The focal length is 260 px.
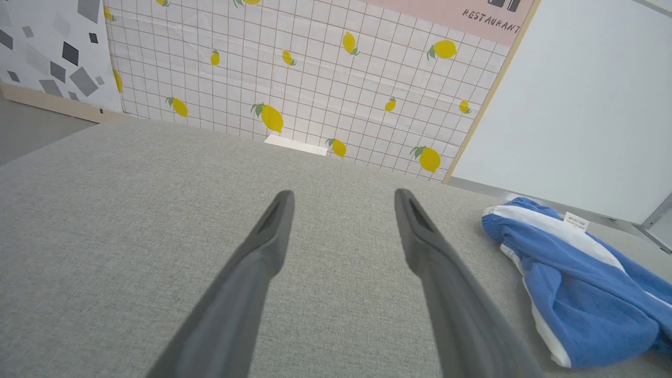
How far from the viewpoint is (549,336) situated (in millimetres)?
202

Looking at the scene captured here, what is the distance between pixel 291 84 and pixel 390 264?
29.04 inches

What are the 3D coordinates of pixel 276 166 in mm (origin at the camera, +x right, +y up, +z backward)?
(-81, 18, -360)

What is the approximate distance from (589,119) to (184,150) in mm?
1392

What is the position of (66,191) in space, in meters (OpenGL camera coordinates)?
(-0.266, -0.013, -0.243)

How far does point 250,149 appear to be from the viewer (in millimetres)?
392

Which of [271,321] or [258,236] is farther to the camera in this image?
[271,321]

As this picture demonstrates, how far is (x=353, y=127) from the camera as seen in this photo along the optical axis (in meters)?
0.90

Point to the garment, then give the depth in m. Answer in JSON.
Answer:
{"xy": [577, 272], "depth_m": 0.231}

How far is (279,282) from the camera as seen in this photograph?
8.16 inches

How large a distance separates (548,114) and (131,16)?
152.0 centimetres

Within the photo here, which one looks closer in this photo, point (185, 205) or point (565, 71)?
point (185, 205)

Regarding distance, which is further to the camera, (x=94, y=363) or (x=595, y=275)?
(x=595, y=275)

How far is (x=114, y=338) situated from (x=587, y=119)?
145.8 centimetres

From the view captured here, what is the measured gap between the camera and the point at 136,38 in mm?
804

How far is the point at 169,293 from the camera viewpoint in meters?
0.18

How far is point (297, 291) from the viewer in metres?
0.20

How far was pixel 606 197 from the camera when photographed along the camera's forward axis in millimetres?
1145
